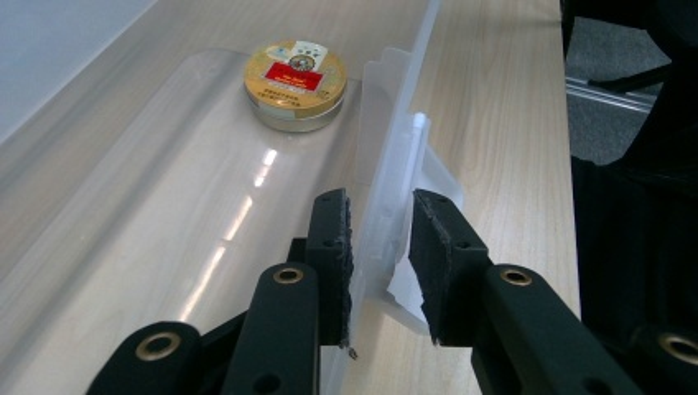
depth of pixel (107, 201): 21.8 centimetres.
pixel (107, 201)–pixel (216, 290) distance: 9.3 centimetres.
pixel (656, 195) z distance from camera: 32.6 centimetres.
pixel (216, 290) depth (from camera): 19.4 centimetres.
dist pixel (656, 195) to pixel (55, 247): 46.7 centimetres.
